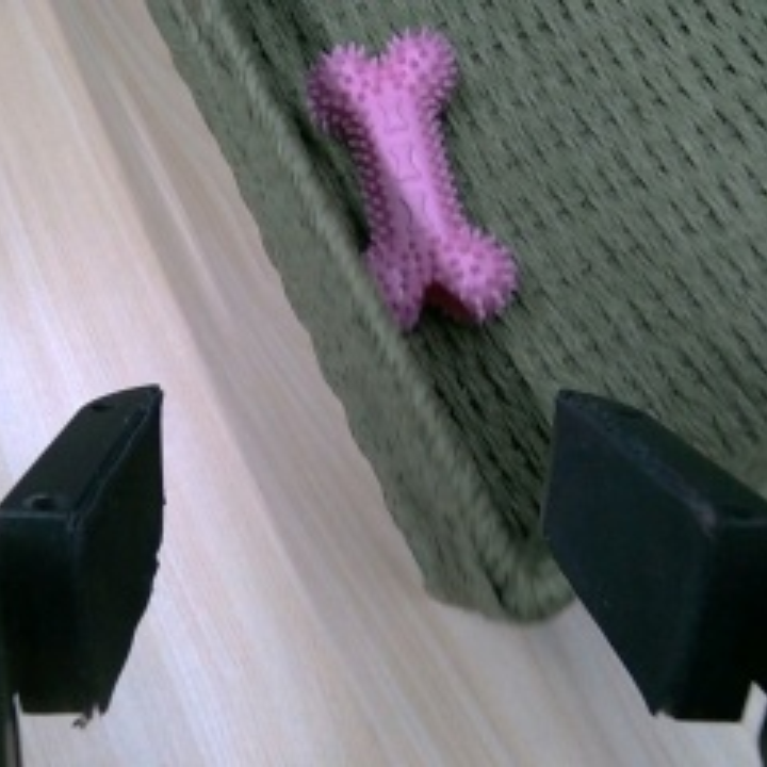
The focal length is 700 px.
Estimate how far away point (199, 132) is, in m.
0.298
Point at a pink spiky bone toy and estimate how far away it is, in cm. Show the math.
Position in the image: (410, 174)
Opposite edges: (373, 55), (450, 312)
Apparent span = √((450 − 373)² + (312 − 55)²) = 268 px
True span ≈ 10.2 cm
Depth = focal length × true span / apparent span = 700 × 10.2 / 268 = 26.6 cm
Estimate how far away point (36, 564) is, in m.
0.068
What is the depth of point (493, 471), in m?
0.241
